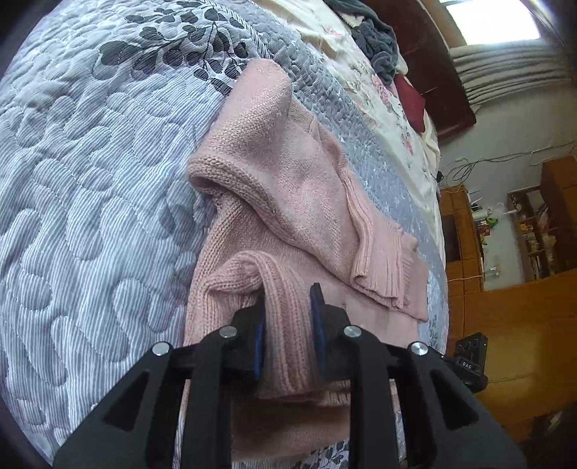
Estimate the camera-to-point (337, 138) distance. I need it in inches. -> 12.9 inches
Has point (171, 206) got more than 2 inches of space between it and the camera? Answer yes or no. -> Yes
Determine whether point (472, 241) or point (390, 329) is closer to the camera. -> Point (390, 329)
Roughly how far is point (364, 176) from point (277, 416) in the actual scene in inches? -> 15.1 inches
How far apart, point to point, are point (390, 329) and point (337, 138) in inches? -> 12.4 inches
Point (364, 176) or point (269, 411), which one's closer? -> Point (269, 411)
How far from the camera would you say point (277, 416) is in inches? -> 4.7 inches
